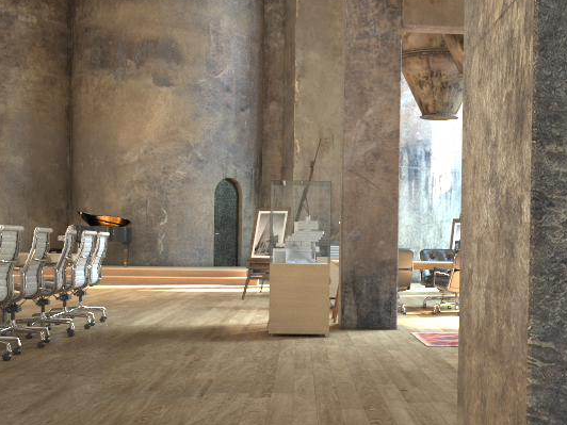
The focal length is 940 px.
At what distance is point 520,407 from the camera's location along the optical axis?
2.53 meters

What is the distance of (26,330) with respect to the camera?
8214 mm

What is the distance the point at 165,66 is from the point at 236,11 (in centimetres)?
243

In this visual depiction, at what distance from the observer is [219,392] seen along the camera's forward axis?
571cm

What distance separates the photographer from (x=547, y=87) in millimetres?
2483

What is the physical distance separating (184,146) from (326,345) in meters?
15.9

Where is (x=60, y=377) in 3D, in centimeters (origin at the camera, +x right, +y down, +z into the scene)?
(-147, 110, 633)

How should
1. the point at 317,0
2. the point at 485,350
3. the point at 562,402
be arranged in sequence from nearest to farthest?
the point at 562,402
the point at 485,350
the point at 317,0

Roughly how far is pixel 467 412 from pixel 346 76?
723 cm

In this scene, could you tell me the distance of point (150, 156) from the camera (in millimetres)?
23722

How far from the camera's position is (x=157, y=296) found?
16124mm

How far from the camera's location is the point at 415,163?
23.7m

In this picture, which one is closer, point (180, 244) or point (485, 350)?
point (485, 350)

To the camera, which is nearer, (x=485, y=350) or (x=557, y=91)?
(x=557, y=91)

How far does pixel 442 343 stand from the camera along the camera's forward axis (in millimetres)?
8593

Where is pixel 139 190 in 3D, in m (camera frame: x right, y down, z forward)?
(-3.55, -0.53, 23.73)

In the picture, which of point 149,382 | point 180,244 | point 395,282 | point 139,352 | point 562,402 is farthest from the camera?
point 180,244

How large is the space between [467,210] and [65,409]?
8.90 ft

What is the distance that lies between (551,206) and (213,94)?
21998 mm

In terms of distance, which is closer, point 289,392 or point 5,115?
point 289,392

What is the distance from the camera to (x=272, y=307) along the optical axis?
9.23 metres

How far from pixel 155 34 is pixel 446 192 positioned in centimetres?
832

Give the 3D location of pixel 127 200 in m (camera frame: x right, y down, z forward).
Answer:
(-3.84, -0.27, 23.78)
